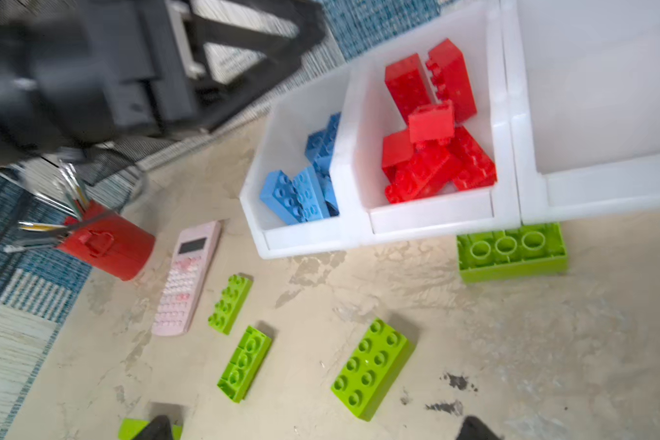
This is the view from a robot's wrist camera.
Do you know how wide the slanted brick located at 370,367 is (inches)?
1.4 inches

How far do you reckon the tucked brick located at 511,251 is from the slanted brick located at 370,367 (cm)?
12.3 centimeters

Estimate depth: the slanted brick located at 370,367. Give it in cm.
24.1 centimeters

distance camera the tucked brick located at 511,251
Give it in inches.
8.7 inches

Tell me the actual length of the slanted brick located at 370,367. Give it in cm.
6.2 centimeters

